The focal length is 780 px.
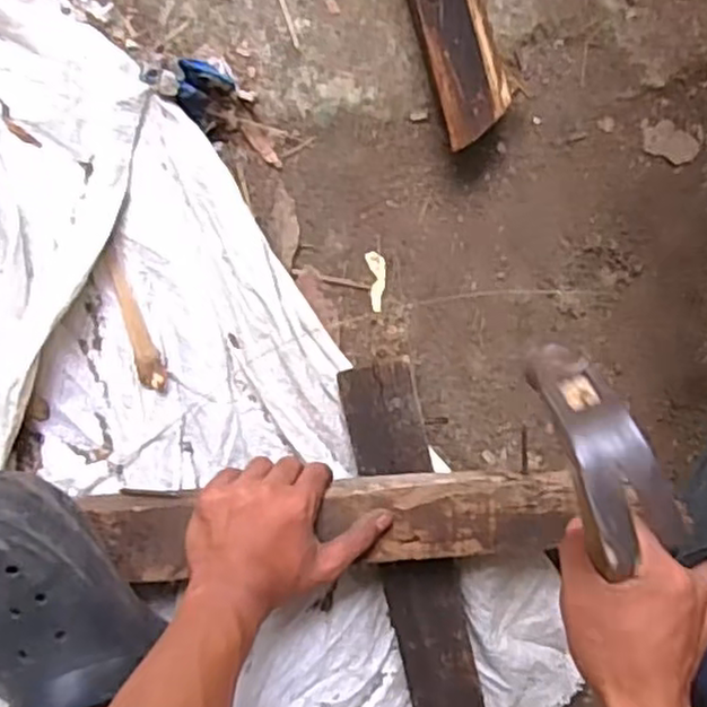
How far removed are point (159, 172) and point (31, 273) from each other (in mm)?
121

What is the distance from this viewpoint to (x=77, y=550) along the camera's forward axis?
517mm

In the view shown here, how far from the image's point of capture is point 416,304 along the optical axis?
666mm

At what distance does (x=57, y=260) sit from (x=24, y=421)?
0.123 meters

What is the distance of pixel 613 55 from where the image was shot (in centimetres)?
68.1

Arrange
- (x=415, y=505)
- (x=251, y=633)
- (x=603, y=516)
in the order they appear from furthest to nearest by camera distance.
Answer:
(x=415, y=505) > (x=251, y=633) > (x=603, y=516)

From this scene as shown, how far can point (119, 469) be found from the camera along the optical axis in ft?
2.055

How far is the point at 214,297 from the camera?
24.61 inches

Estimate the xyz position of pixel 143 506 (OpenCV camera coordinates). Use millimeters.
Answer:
(-149, 112, 576)

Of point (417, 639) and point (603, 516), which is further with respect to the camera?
point (417, 639)

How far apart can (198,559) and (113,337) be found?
188 mm

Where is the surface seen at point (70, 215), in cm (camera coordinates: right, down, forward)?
(-20.9, -10.1, 61.4)

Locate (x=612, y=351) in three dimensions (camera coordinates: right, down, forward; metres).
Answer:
(0.232, -0.001, 0.681)

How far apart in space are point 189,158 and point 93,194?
3.02 inches

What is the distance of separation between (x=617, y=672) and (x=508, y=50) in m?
0.508

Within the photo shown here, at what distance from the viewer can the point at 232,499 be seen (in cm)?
54.9

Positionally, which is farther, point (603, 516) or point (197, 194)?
point (197, 194)

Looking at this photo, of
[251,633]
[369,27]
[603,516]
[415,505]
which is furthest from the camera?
[369,27]

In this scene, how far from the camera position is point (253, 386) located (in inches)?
25.00

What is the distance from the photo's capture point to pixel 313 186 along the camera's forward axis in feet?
2.180

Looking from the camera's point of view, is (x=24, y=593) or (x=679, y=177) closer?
(x=24, y=593)

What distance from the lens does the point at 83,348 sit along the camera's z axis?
62.2 cm

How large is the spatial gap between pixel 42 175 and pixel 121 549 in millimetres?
282
